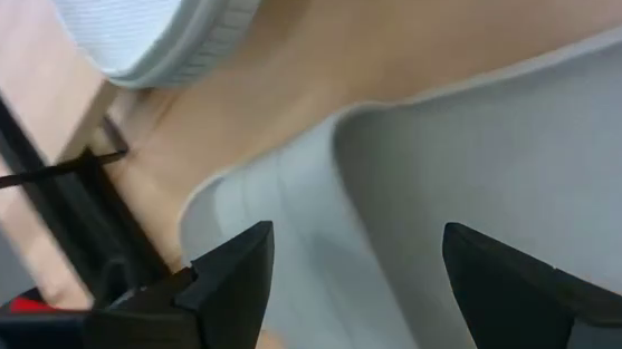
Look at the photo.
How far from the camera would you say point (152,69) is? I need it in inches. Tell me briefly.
Approximately 4.5 inches.
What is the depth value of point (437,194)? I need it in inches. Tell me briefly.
The camera is 5.3 inches from point (437,194).
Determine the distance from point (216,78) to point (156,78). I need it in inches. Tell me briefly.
Straight line: 3.2 inches.
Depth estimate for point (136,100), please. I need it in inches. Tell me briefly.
Maybe 8.8 inches.
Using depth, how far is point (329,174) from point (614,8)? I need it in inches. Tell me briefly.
Around 4.5 inches.
